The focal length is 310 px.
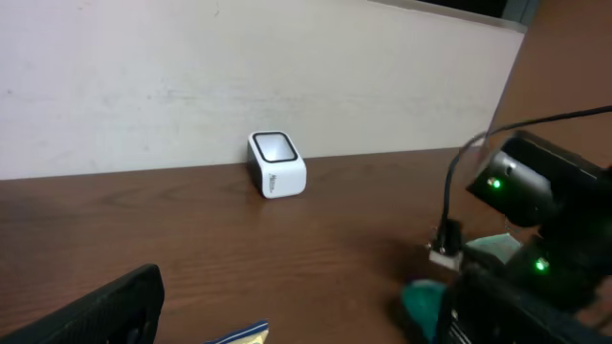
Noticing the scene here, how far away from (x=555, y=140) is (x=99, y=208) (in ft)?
3.569

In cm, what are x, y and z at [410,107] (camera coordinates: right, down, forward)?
(27.6, -17.6, 83.8)

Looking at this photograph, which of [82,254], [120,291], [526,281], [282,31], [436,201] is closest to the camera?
[120,291]

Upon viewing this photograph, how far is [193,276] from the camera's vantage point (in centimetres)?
38.7

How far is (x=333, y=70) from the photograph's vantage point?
686 millimetres

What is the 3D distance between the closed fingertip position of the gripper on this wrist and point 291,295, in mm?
312

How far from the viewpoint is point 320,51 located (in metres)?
0.654

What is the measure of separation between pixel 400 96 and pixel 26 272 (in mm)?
785

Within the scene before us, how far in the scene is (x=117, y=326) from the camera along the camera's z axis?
0.076 meters

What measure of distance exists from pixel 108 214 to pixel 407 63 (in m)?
0.710

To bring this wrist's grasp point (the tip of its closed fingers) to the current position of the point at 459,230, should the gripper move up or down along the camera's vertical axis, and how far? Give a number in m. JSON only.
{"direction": "down", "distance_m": 0.030}

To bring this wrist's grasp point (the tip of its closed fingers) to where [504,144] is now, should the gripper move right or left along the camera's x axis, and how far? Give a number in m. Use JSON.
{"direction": "right", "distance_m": 0.166}

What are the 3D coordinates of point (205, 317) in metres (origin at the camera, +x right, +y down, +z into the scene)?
(-0.113, 0.159, 0.338)

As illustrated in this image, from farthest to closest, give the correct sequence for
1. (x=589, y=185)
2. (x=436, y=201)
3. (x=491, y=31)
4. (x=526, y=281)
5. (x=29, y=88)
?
(x=491, y=31)
(x=436, y=201)
(x=29, y=88)
(x=526, y=281)
(x=589, y=185)

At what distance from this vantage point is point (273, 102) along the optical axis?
2.161 feet

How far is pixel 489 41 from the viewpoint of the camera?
2.809 feet

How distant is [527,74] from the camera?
90.5 centimetres

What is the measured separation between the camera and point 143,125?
566 millimetres

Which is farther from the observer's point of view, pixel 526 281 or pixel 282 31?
pixel 282 31

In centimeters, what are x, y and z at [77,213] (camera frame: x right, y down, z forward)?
(-34.5, 6.2, 45.9)

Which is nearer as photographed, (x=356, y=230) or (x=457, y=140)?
(x=356, y=230)

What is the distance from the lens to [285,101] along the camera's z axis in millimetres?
670

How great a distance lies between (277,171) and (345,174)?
211 mm

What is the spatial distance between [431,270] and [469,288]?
411mm

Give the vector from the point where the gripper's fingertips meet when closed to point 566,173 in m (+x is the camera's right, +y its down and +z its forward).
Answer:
(0.196, -0.033, 0.137)

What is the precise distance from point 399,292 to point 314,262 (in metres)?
0.121

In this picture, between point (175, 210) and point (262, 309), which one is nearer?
point (262, 309)
